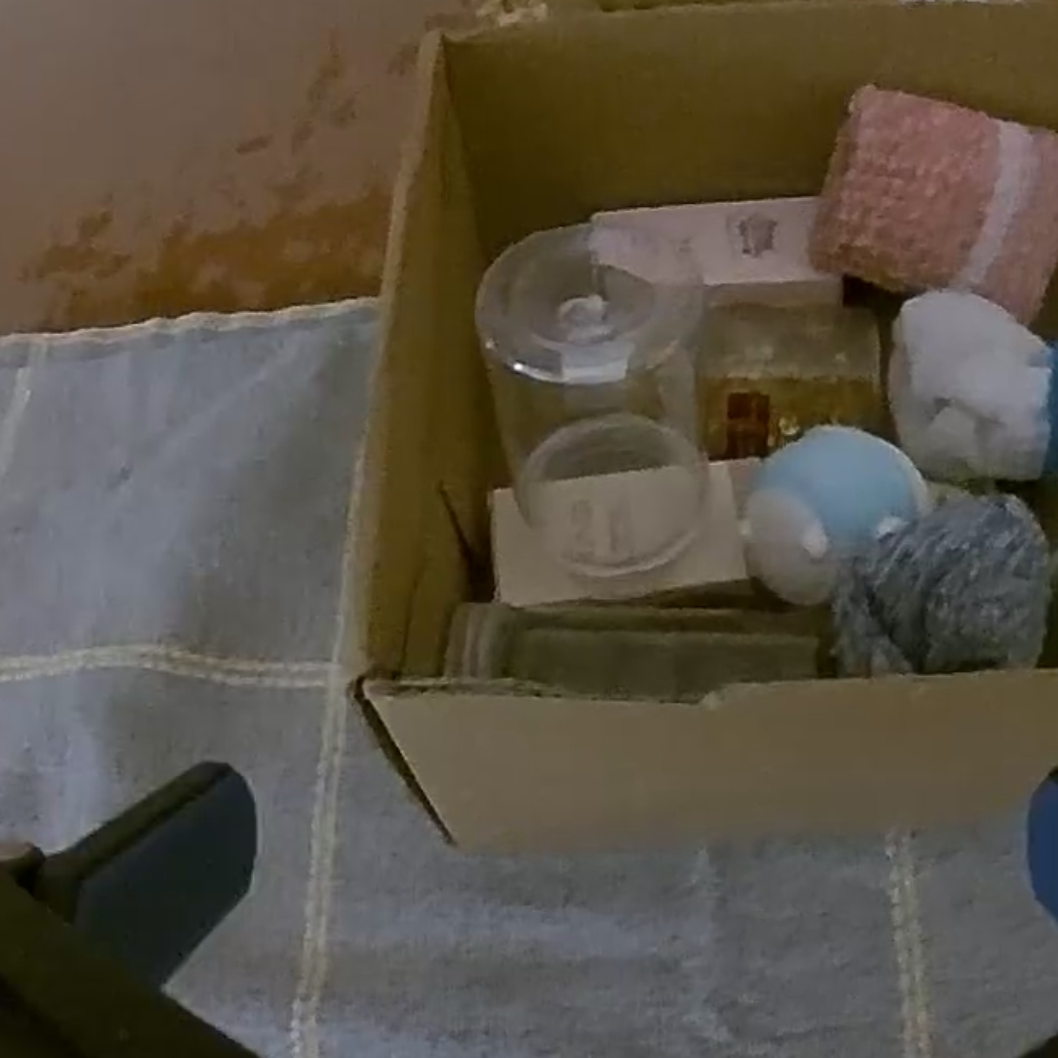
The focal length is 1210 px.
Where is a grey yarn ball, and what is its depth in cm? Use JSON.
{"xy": [948, 590], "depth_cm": 25.5}
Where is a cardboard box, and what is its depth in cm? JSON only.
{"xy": [543, 122], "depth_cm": 36.5}
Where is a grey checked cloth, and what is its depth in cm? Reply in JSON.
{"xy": [21, 582], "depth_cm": 35.8}
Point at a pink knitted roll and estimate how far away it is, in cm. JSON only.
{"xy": [940, 195], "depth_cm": 35.0}
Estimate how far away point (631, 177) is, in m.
0.386
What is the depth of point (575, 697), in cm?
21.6
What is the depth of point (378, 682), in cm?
22.2
